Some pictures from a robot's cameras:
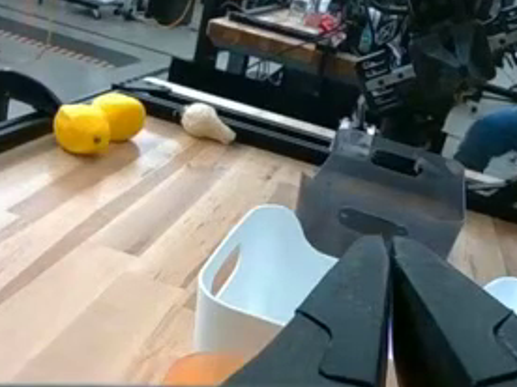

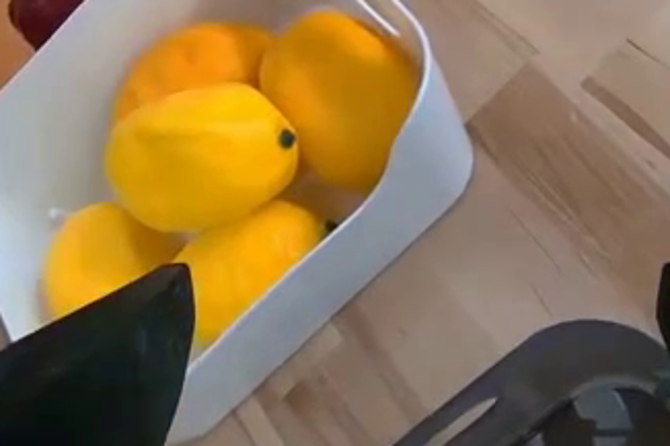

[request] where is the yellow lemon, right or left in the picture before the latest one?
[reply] Left.
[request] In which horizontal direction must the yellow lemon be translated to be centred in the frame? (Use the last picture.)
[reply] Right.
